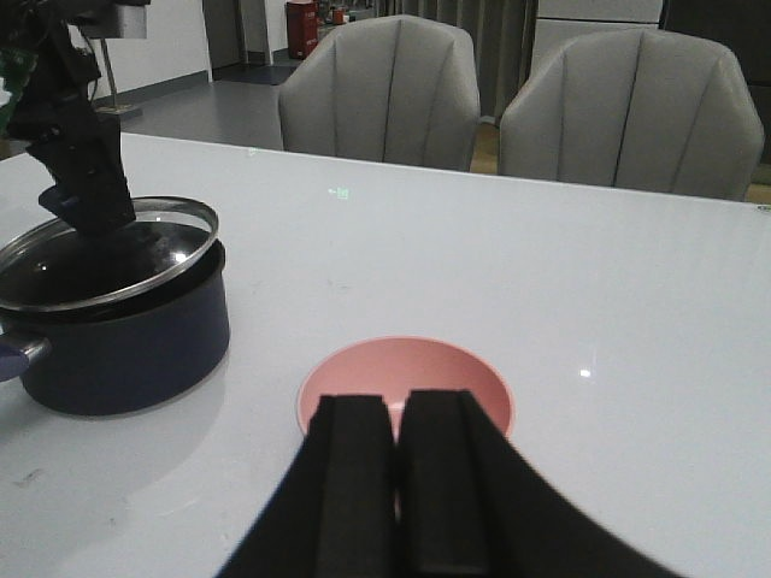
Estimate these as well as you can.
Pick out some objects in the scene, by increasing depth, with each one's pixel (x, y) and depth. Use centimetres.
pink bowl: [388, 367], 43.0 cm
gray chair: [647, 110], 118.7 cm
gray chair: [402, 89], 137.3 cm

